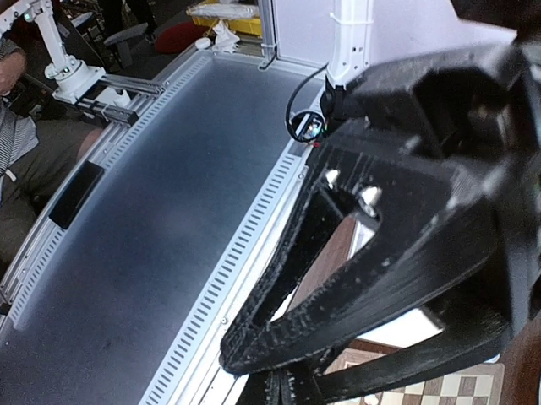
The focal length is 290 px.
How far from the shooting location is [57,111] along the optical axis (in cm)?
162.2

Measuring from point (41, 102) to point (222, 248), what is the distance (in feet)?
9.835

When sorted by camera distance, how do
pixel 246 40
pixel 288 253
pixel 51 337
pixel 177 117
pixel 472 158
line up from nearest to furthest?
pixel 472 158 < pixel 288 253 < pixel 51 337 < pixel 177 117 < pixel 246 40

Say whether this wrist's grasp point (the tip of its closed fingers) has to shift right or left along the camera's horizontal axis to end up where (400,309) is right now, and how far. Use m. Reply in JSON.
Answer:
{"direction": "right", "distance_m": 0.023}

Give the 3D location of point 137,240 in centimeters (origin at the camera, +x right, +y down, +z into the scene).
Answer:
(-24.3, 7.1, 46.6)

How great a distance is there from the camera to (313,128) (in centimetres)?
56.2

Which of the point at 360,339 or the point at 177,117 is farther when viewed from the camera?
the point at 177,117

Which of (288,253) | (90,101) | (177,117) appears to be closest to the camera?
(288,253)

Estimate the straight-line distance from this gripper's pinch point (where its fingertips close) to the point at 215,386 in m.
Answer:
0.341

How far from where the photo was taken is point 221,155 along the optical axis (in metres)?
0.542

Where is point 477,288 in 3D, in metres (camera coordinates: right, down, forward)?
(0.058, 0.026, 0.066)

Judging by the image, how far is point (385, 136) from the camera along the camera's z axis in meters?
0.072

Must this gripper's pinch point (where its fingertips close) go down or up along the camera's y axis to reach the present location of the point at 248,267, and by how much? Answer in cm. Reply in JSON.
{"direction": "down", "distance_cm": 4.7}

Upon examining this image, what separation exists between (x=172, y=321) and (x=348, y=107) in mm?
429

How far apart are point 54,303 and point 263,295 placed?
1.835 ft

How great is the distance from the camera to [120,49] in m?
1.191

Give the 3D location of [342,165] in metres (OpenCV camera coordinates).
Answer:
(0.019, -0.010, 0.079)

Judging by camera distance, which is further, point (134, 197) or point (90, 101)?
point (90, 101)

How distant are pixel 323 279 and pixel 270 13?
586 millimetres

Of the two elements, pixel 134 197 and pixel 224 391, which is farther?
pixel 134 197

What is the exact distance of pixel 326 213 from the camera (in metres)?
0.089

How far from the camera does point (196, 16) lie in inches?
29.36

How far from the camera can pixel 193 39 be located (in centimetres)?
123.3

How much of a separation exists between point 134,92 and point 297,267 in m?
0.776

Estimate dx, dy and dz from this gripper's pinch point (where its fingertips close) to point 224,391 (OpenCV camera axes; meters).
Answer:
(-0.073, 0.216, 0.250)

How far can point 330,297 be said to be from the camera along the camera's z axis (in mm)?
57

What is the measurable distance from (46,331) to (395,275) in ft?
2.003
